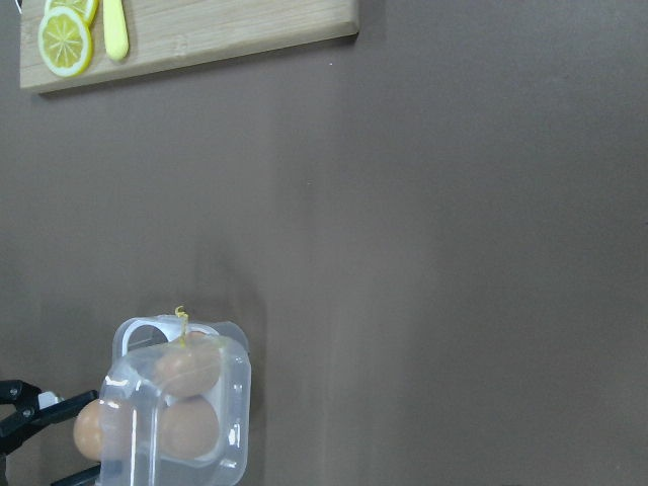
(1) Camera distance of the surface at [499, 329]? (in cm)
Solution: 30.1 cm
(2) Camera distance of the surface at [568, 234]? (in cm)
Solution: 28.7 cm
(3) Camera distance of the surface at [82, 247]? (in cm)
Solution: 43.1 cm
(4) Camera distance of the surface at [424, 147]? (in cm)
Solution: 32.0 cm
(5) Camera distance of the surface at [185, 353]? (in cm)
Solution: 32.2 cm
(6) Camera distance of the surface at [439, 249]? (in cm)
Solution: 31.5 cm
